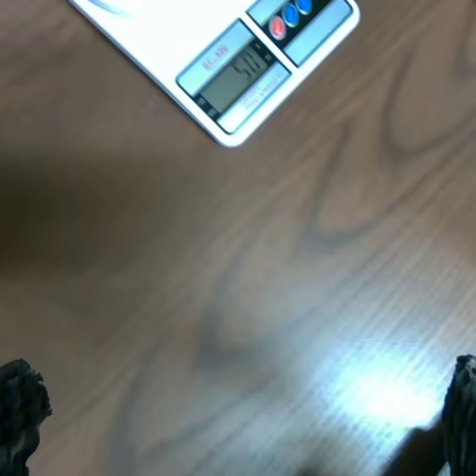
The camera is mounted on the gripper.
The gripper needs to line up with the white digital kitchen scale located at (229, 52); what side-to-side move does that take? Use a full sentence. Measured left/right from the fingertips, the white digital kitchen scale located at (229, 52) sits 14 mm left.
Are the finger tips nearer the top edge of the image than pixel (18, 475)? Yes.
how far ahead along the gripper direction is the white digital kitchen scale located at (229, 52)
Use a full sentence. Measured along the approach axis, the fingertips are short of the white digital kitchen scale located at (229, 52) by 259 mm.
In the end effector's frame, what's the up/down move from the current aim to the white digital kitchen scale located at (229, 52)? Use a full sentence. The up/down offset of the white digital kitchen scale located at (229, 52) from the tool axis, in the gripper's frame, is 57 mm up.
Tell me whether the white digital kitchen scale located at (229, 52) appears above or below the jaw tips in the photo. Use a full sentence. The white digital kitchen scale located at (229, 52) appears above the jaw tips in the photo.
